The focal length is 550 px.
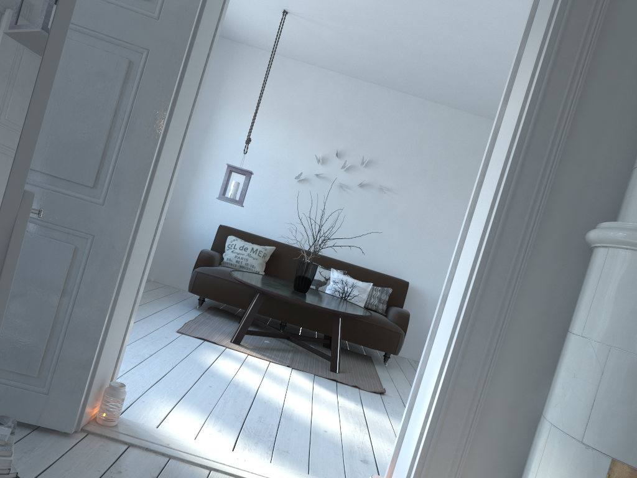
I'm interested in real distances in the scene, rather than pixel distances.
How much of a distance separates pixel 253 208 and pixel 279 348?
197cm

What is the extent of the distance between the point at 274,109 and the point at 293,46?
733 millimetres

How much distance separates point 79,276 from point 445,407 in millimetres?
1470

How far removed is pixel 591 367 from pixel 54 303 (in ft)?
6.20

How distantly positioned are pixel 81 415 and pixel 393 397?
2602 mm

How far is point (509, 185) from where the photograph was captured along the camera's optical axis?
211 centimetres

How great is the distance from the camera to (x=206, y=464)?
220 cm

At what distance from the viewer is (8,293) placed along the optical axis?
144cm

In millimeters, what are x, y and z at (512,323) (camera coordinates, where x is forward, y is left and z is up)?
(2166, -761, -294)

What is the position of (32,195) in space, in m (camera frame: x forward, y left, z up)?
(1.49, 0.77, 0.15)

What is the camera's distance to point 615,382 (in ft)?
5.55

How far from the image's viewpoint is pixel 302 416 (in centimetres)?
316

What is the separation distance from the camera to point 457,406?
2119mm

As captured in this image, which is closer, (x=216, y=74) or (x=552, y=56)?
(x=552, y=56)

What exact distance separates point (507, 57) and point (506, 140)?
101 inches

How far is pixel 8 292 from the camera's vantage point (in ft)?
4.74

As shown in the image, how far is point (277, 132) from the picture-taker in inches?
241

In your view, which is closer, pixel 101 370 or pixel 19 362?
pixel 19 362

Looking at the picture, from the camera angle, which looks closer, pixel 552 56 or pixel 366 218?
pixel 552 56

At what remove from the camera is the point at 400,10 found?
413 cm

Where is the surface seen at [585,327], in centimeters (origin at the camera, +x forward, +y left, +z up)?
(185, -90, -26)

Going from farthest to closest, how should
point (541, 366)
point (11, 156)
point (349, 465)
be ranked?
point (349, 465) > point (541, 366) > point (11, 156)

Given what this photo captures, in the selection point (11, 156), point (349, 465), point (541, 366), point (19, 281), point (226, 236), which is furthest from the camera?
point (226, 236)
